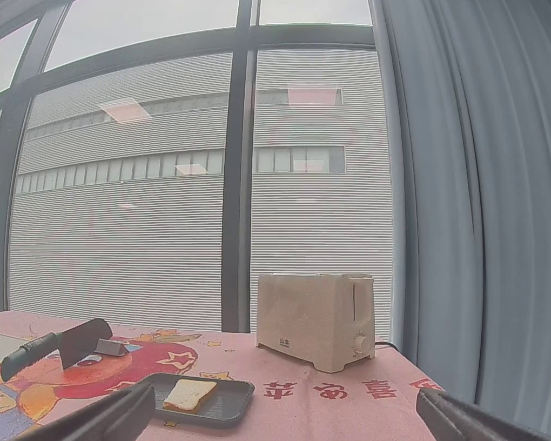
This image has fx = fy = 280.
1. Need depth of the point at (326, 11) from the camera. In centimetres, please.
122.6 centimetres
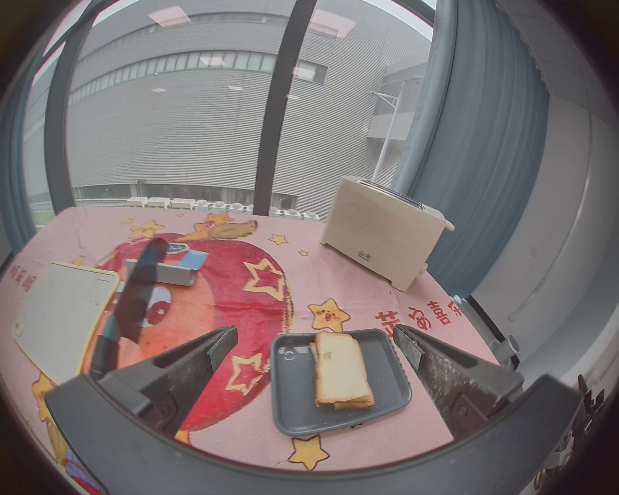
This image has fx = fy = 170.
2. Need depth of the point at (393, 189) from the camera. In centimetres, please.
68.6 centimetres
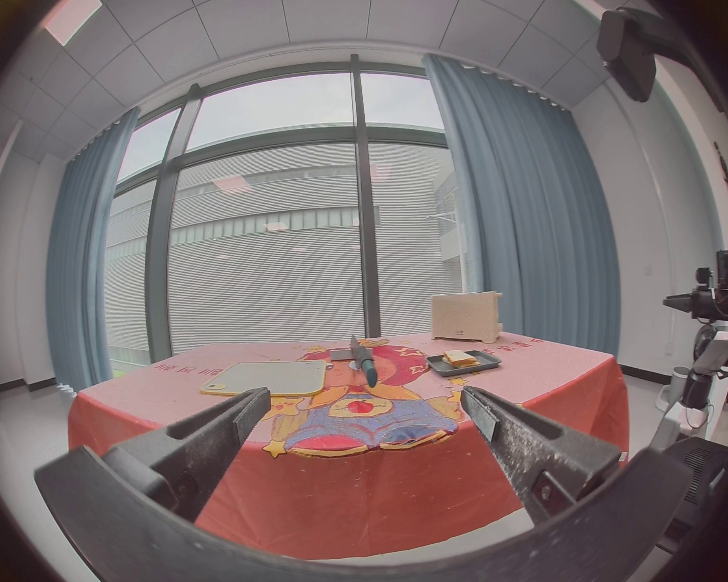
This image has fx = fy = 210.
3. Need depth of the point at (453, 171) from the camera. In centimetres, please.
120.7 centimetres
